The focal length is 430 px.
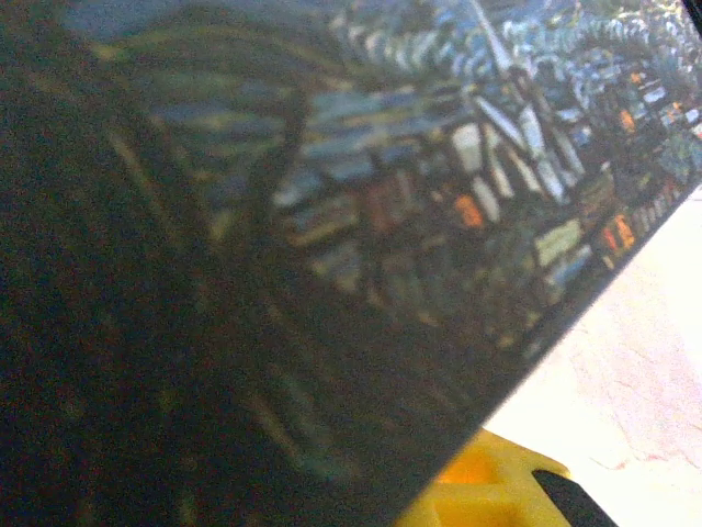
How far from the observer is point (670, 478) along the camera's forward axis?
171 mm

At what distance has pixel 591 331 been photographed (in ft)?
0.56

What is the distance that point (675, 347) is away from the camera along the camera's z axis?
20.2 centimetres

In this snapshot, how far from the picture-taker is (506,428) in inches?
5.24

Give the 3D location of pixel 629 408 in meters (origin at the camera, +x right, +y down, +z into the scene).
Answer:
(0.113, 0.057, 0.170)

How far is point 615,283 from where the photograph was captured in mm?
189

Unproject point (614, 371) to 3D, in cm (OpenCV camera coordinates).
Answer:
(10.8, 4.3, 17.1)

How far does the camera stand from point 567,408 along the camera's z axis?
0.15 meters

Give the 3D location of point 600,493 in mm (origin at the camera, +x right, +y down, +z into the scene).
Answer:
(89, 79, 147)

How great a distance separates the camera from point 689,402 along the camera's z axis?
195 millimetres

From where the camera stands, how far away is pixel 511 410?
0.14 meters

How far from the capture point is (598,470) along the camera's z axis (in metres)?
0.15
